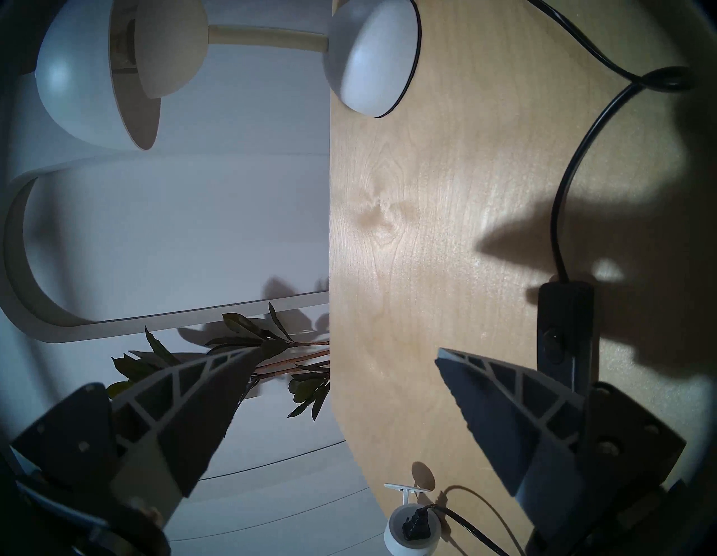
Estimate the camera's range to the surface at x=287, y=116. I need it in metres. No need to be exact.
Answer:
1.24 m
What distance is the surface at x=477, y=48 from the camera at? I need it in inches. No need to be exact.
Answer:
6 in
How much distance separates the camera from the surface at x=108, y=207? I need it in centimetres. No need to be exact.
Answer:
114 cm
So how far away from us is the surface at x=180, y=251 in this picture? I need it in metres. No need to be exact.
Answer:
1.32 m
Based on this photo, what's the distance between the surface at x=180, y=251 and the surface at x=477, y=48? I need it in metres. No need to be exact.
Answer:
1.52 m
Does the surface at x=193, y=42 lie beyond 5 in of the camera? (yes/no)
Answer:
yes
